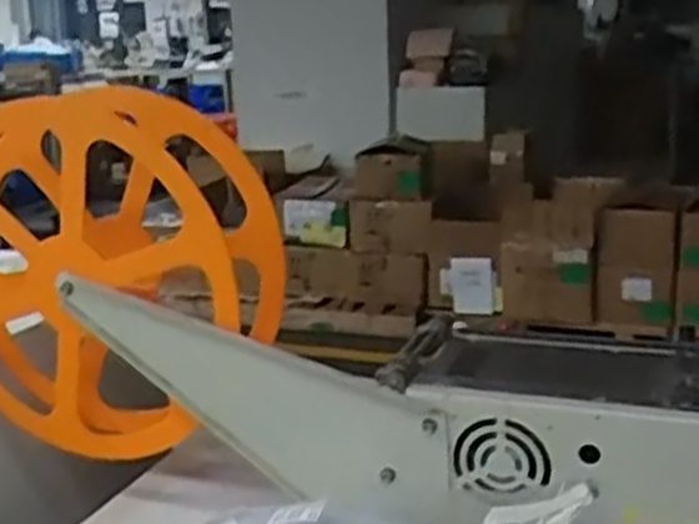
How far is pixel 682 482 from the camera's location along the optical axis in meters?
0.69

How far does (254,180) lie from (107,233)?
0.15 m

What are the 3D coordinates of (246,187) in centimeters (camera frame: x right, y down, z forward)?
(-9.4, -6.7, 87.7)

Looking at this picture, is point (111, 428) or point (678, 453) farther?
point (111, 428)

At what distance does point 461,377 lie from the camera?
0.75 metres

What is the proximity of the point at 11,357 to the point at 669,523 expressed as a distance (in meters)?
0.63

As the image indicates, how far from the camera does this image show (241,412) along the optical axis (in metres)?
0.79

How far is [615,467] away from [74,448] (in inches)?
20.07

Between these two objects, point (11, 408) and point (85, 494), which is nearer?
point (11, 408)

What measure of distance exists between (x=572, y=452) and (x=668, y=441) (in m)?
0.07

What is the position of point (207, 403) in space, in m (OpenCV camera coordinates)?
(-0.118, 0.118, 0.807)

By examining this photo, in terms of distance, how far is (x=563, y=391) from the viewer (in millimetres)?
717

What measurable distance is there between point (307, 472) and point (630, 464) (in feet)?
0.82

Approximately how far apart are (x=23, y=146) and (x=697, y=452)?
623mm

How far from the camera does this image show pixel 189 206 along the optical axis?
2.543ft

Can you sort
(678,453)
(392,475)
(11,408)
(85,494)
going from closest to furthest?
(678,453) → (392,475) → (11,408) → (85,494)

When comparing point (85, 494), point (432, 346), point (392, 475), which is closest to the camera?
point (392, 475)

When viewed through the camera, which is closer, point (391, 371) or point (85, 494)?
point (391, 371)

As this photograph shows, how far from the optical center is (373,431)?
752mm

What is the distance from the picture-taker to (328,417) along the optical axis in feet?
2.48

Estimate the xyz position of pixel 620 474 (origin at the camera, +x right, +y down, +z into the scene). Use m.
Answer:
(0.197, 0.155, 0.705)

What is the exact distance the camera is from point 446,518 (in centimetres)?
74.6

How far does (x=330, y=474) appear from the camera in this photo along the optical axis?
0.77 metres
